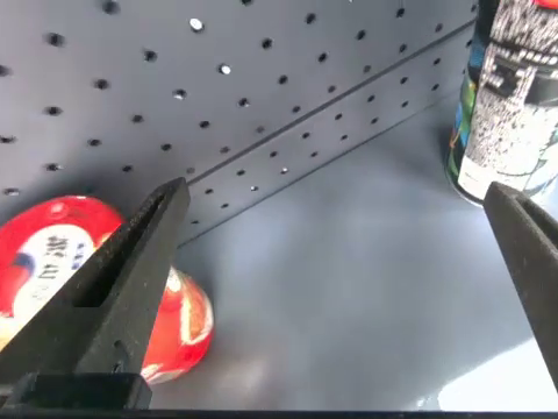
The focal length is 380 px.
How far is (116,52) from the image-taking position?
16.4 centimetres

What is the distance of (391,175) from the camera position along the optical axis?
10.30 inches

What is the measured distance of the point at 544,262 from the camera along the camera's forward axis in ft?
0.28

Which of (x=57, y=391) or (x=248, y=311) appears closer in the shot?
(x=57, y=391)

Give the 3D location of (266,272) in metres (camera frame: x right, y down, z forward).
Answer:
(-0.008, 0.043, 0.257)

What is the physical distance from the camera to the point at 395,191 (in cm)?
25.5

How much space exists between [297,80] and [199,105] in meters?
0.06

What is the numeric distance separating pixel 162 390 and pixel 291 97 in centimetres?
19.9

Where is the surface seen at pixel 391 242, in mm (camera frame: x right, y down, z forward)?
(73, 21, 240)

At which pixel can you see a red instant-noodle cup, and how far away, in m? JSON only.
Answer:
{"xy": [37, 258], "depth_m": 0.179}

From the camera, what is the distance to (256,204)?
28.3 cm

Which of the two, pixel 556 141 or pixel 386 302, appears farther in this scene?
pixel 386 302

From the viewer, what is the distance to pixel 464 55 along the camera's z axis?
253 millimetres

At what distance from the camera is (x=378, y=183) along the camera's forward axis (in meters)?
0.26

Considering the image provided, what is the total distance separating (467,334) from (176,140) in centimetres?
19.4

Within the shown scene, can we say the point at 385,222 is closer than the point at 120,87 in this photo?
No

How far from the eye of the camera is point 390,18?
0.673 feet

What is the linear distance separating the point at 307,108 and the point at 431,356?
16.1 centimetres

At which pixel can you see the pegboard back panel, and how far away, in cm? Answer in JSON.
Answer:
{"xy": [167, 80], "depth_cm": 18.3}
